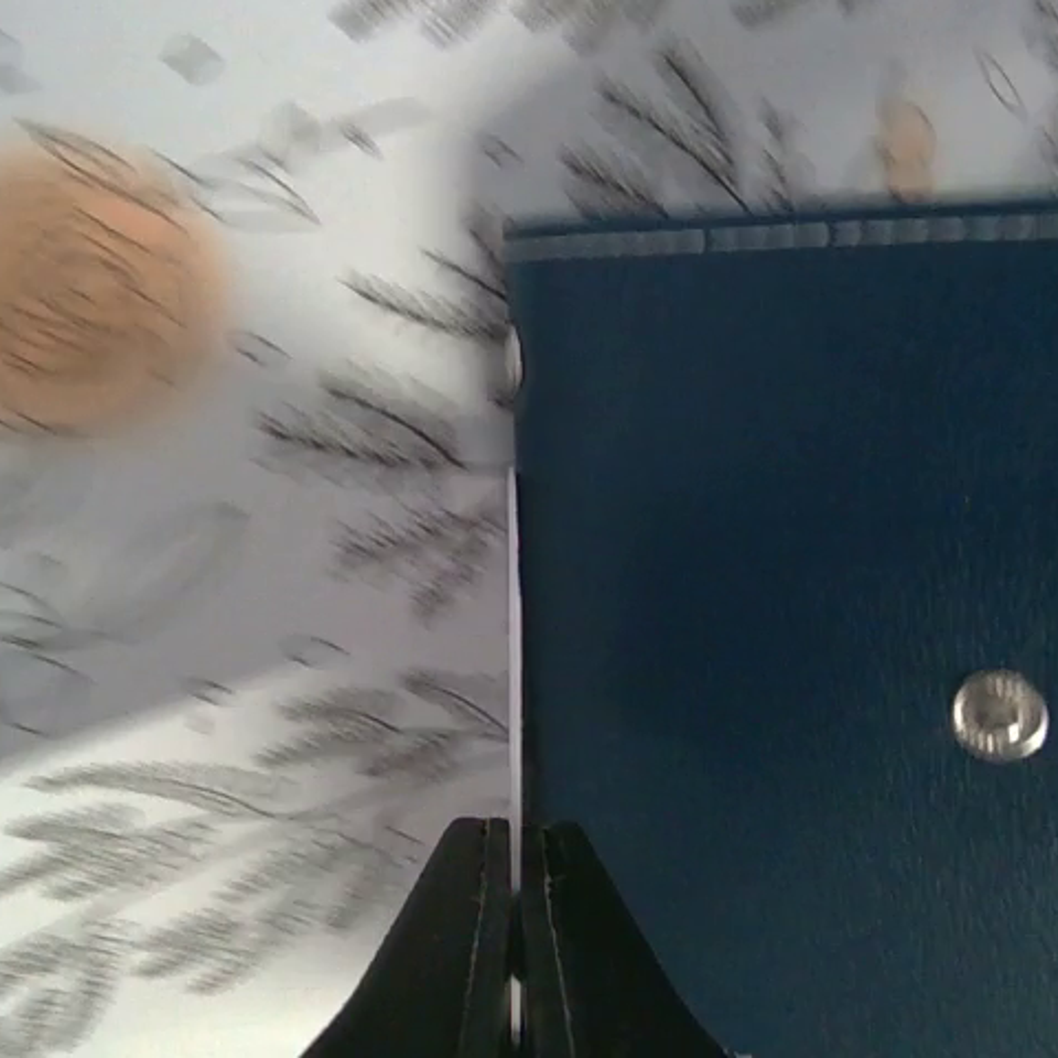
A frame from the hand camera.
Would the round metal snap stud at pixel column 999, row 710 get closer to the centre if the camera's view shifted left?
No
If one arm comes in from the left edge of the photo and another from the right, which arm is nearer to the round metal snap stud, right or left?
Right
